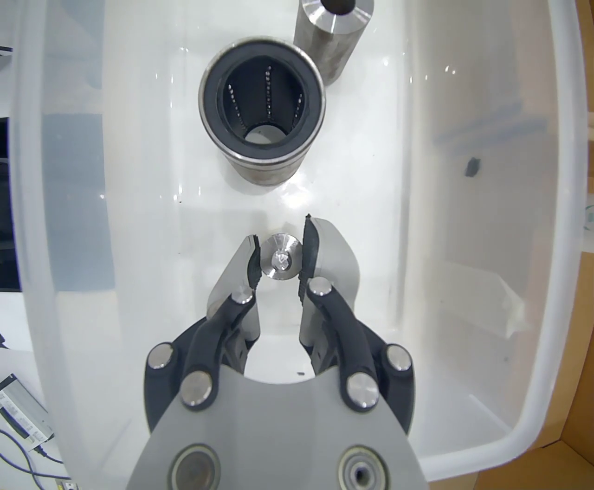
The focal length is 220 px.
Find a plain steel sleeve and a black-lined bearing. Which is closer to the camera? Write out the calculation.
Plain steel sleeve: at (334, 33), depth: about 10.4 cm
Black-lined bearing: at (261, 116), depth: about 13.4 cm
Comparison: 10.4 < 13.4
Closer to the camera: plain steel sleeve
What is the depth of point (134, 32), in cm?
13.9
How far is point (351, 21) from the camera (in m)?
0.103
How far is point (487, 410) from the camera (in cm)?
10.4
